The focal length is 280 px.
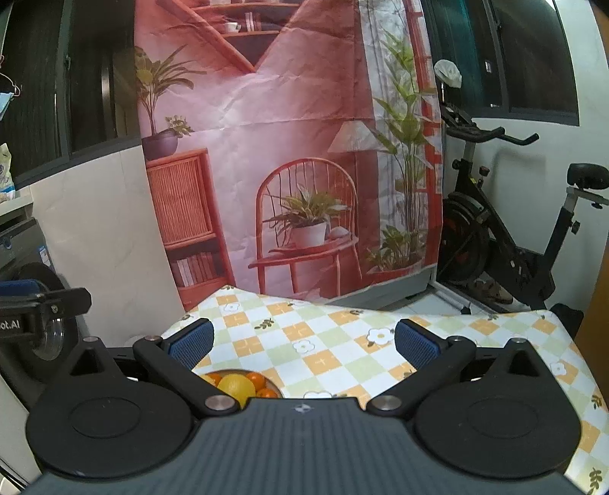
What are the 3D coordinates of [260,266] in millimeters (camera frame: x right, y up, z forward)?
(-158, -58, 1042)

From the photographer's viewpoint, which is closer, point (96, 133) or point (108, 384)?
point (108, 384)

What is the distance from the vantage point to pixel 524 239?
3.849 feet

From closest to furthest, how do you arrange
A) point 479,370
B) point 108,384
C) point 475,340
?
point 108,384 < point 479,370 < point 475,340

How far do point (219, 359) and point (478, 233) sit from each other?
127.1 centimetres

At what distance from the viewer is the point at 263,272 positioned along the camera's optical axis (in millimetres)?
1053

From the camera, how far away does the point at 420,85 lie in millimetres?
1052

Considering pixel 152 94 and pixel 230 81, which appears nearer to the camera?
pixel 152 94

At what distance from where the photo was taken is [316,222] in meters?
1.074

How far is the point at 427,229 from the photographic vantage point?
1299mm

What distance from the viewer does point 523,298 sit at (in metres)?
1.007

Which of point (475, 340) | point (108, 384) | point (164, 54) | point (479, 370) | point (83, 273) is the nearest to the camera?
point (108, 384)

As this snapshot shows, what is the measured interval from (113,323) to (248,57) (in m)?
1.326

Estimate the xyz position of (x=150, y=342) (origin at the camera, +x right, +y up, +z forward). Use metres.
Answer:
(-0.052, -0.031, 0.083)

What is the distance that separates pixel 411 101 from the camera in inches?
41.80

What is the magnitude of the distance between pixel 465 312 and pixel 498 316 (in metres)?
0.833

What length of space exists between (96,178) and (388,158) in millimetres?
1266

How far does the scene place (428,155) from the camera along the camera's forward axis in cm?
117.5

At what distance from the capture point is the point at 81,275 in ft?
3.373

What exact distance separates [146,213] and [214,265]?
437mm

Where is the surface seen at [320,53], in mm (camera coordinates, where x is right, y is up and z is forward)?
(65, 733, 861)

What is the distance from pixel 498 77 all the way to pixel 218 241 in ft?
5.875

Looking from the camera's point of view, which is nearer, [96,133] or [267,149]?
[267,149]
